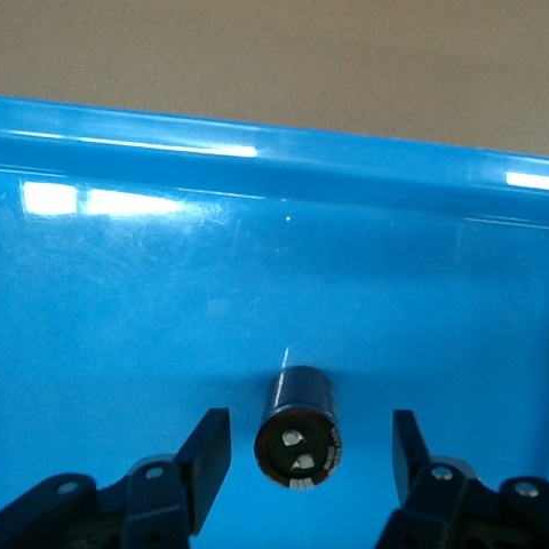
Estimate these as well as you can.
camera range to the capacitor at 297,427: 150 mm
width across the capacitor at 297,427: 27 mm
